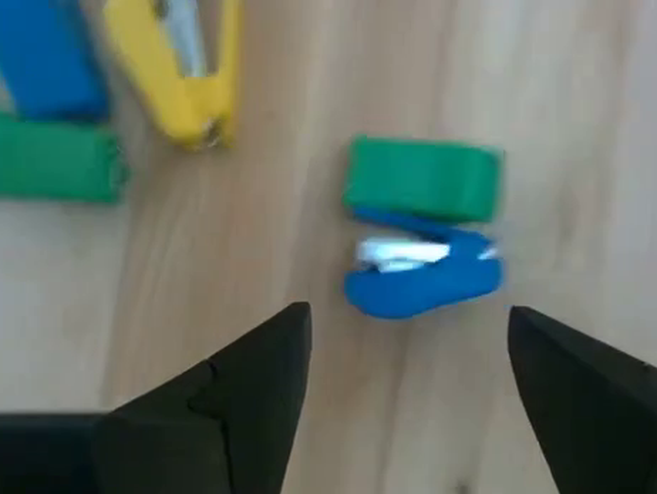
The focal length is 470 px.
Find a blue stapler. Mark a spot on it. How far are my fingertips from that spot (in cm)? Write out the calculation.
Where the fingertips would meet: at (413, 322), depth ~ 10.9 cm
Blue stapler: at (421, 275), depth ~ 11.3 cm
Forward = object depth - fingertip depth = 11.3 - 10.9 = 0.4 cm
Right of the fingertips ~ 0.2 cm
Down from the fingertips ~ -1.1 cm
Straight-line distance = sqrt(forward**2 + right**2 + down**2) = sqrt(0.4**2 + 0.2**2 + (-1.1)**2) = 1.2 cm
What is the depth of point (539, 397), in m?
0.090
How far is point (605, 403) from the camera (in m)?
0.069
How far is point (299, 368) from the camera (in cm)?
9.5
